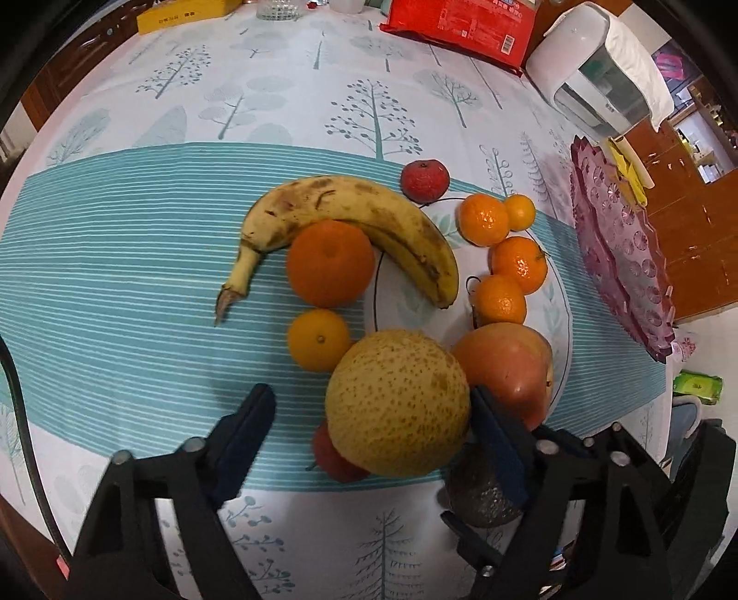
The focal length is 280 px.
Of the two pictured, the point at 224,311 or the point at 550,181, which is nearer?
the point at 224,311

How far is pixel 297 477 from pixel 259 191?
178mm

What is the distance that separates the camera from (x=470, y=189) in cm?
21.8

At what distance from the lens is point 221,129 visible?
0.168m

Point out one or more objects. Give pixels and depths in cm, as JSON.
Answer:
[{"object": "tablecloth", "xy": [139, 258], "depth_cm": 13.5}, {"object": "banana", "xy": [360, 217], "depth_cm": 15.2}, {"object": "speckled pear", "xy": [397, 402], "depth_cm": 9.0}, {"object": "small red fruit", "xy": [425, 181], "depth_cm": 17.3}]

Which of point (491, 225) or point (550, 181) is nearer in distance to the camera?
point (491, 225)

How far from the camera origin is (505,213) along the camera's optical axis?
0.177 meters

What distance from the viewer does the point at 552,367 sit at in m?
0.135

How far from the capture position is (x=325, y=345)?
12.4 cm

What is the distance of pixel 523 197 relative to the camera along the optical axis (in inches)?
7.82

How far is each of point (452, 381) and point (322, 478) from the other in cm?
9.9

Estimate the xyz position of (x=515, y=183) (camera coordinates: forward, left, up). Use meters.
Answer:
(0.242, -0.153, 0.134)

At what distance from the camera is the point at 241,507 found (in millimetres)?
122

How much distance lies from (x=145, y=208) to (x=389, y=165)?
0.608 feet

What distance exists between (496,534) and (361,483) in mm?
132

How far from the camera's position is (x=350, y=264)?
5.36 inches

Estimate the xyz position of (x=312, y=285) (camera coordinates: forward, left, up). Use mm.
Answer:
(135, 27, 14)

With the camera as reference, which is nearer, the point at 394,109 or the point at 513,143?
the point at 394,109
